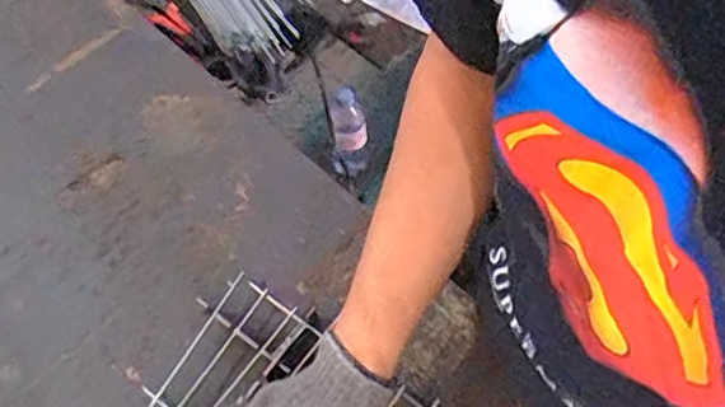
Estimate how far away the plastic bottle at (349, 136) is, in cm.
139.0
